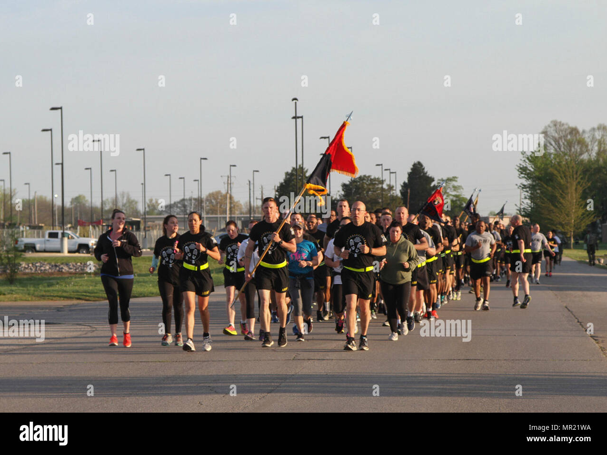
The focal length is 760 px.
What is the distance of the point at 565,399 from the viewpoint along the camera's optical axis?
6948mm

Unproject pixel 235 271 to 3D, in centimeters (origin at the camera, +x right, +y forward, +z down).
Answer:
(-106, 1190, 69)

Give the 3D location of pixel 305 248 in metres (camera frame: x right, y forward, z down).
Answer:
(0.04, 11.90, 0.33)

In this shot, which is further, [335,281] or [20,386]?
[335,281]

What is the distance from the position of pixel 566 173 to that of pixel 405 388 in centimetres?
6612

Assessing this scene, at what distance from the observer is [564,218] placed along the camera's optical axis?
66762 mm

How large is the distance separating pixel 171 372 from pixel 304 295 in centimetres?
376

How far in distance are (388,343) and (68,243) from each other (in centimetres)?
5222

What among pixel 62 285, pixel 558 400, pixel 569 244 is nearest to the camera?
pixel 558 400

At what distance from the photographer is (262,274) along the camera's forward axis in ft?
34.5

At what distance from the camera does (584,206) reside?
73378 millimetres

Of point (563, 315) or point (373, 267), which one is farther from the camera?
point (563, 315)

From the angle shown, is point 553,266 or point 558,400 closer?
point 558,400

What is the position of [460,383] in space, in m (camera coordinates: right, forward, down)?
(1.61, 7.79, 1.60)

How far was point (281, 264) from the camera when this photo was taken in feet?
34.7

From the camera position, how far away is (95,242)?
55.2 meters

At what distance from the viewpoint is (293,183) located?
237 ft

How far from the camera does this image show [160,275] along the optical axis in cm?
1074

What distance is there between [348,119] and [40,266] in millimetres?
30527

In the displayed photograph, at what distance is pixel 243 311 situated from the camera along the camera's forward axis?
475 inches

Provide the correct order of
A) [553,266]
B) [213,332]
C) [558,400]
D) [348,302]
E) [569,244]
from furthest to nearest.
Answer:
[569,244] → [553,266] → [213,332] → [348,302] → [558,400]
